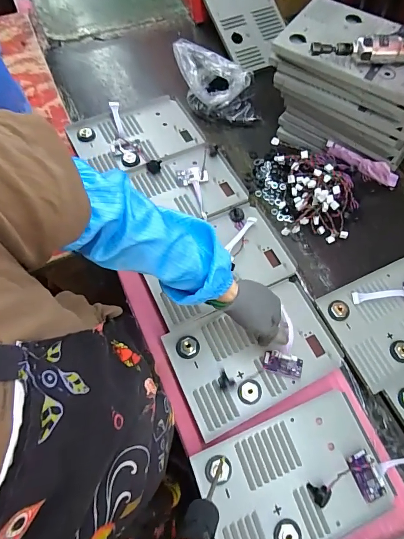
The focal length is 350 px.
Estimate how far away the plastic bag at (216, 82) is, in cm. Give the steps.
Opposite edges: (173, 43), (259, 120)
Actual span ≈ 27.6 cm
Span in the image = sqrt((259 - 173)^2 + (120 - 43)^2) = 115 px
Depth = focal length * actual span / span in the image = 350 * 27.6 / 115 = 84.0 cm
